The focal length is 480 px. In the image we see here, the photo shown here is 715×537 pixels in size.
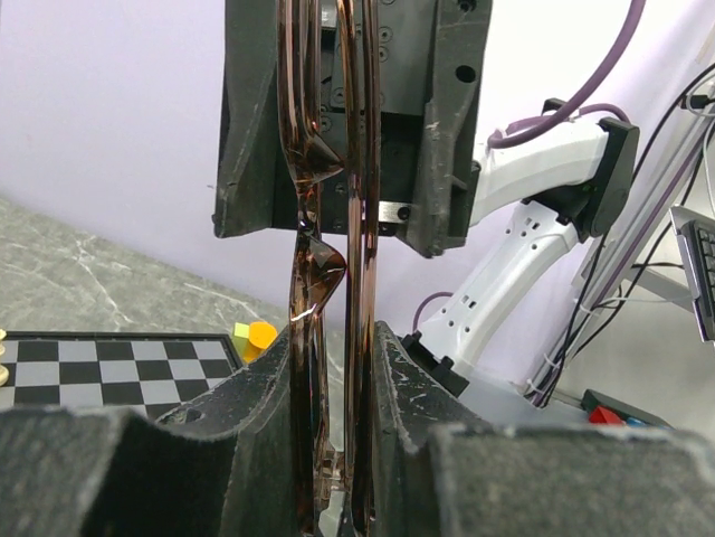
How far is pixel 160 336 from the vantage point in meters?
0.589

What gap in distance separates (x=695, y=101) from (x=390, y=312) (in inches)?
20.38

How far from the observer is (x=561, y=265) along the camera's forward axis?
30.18 inches

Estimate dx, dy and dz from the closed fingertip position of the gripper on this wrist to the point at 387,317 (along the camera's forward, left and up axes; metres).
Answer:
(0.683, -0.056, -0.065)

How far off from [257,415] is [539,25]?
2.366ft

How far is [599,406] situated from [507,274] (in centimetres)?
48.1

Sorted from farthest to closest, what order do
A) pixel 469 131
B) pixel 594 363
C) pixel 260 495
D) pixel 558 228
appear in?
pixel 594 363 → pixel 558 228 → pixel 469 131 → pixel 260 495

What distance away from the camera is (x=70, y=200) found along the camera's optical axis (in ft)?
2.680

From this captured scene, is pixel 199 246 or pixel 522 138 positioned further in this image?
pixel 199 246

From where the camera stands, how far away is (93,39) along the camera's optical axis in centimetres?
72.5

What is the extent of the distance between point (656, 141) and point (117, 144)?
2.670ft

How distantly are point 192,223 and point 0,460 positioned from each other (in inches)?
32.17

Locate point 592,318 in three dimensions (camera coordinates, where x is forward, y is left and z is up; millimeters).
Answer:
(755, -373, -79)

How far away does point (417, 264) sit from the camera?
0.793m

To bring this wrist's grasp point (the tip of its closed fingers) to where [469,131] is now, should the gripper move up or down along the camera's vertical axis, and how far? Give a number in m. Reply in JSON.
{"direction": "up", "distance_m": 0.075}

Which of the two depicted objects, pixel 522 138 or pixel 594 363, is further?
pixel 594 363

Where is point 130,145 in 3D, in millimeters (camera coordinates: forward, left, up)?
(773, 363, 196)

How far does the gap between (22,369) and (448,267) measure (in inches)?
22.86

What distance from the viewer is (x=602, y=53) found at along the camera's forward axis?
64.7cm

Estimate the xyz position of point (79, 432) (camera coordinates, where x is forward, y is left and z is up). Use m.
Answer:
(0.033, 0.019, -0.011)

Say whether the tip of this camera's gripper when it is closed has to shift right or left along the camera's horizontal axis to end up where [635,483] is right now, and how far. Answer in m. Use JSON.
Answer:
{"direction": "right", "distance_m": 0.022}

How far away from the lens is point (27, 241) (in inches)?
27.78

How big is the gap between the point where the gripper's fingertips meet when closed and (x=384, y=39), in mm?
122

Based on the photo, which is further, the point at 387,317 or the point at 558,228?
the point at 387,317

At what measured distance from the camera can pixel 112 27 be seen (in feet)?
2.349

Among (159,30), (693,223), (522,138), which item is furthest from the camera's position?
(159,30)

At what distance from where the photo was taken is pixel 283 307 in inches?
32.81
